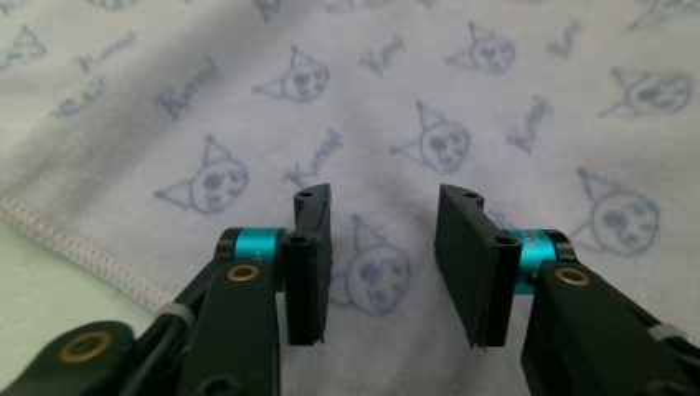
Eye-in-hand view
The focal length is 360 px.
1. Guess how far point x=383, y=320 is from the lens. Measure in cm.
It's roughly 10 cm from the lens.
2. Is point x=506, y=147 more remote from the camera than point x=583, y=65? (Y/N)
N
3. So how far away from us is point x=340, y=152 in this picture (cm)?
Roughly 13 cm from the viewpoint.
4. Measure point x=340, y=152 to point x=213, y=164, straight line. Measure in cm.
About 4 cm, straight-line.
5. In this picture, how far from the camera is point x=370, y=274 (cm)?
It's about 10 cm away.
6. Any idea how far point x=370, y=274 is from point x=634, y=207 (cm)?
I'd say 9 cm.
